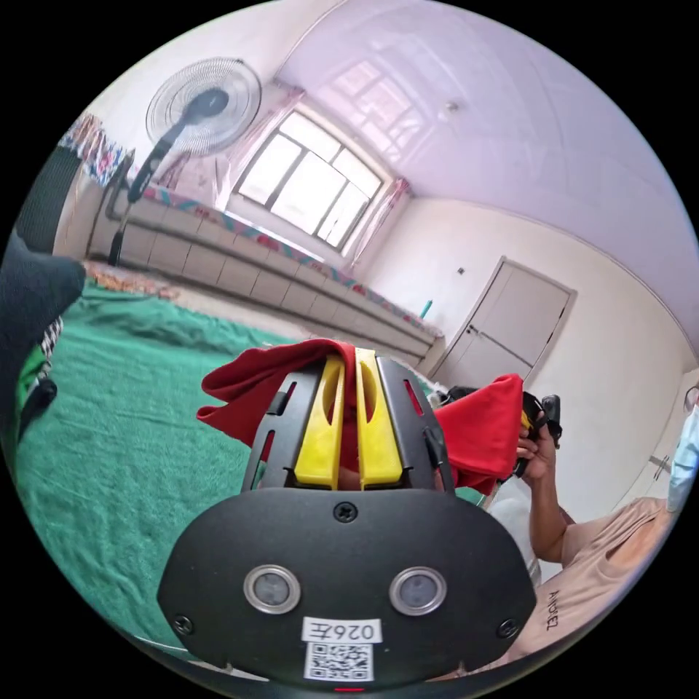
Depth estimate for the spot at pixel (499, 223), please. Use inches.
124.4 in

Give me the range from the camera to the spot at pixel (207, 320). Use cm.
70.8 cm

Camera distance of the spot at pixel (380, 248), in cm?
517.8 cm

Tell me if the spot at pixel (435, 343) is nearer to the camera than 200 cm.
No

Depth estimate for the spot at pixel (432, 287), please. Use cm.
408.2 cm

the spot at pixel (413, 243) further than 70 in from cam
Yes

